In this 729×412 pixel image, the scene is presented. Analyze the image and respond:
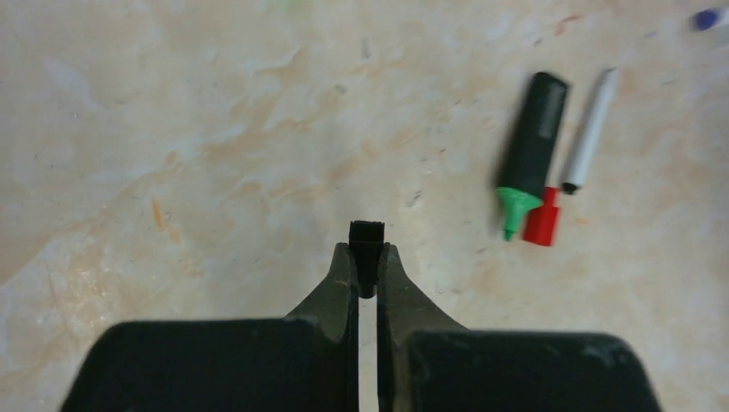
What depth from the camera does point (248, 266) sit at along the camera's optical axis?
17.8cm

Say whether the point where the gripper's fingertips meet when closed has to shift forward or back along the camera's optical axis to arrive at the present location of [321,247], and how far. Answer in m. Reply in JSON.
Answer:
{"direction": "forward", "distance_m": 0.038}

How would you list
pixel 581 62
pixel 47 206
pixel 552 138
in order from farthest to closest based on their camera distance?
pixel 581 62
pixel 552 138
pixel 47 206

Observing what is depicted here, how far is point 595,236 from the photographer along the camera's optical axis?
23.1 cm

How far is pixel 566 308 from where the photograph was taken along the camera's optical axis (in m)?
0.225

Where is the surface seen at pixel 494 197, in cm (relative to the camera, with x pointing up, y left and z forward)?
(0.5, -7.1, 21.2)

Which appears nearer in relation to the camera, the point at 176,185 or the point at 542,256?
the point at 176,185

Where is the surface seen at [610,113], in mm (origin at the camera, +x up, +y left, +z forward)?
(59, -153, 235)

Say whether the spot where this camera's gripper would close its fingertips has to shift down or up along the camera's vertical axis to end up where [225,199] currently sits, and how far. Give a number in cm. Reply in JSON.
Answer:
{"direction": "up", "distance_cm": 2.2}

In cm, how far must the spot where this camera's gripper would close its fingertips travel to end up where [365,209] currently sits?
4.7

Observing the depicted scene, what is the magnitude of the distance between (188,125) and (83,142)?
4.3cm

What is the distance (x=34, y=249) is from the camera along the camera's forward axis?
15.6 centimetres

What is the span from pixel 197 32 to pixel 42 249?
0.385ft

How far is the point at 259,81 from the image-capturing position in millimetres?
180

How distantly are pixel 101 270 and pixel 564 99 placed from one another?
0.251 m

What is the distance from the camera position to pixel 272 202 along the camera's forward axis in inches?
7.14

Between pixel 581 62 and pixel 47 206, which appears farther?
pixel 581 62

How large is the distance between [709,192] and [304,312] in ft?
1.011

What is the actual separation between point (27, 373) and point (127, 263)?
5.8cm

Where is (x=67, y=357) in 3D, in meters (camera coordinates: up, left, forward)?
(-0.065, 0.131, 0.159)

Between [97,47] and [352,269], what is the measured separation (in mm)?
154

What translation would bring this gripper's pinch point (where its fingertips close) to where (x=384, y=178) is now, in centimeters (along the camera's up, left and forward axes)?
(3.4, -0.7, 4.7)

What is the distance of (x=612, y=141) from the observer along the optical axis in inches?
9.24

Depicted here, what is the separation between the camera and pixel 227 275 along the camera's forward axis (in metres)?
0.175

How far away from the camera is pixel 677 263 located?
0.248 m

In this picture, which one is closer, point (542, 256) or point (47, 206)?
point (47, 206)

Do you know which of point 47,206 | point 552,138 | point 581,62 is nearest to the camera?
point 47,206
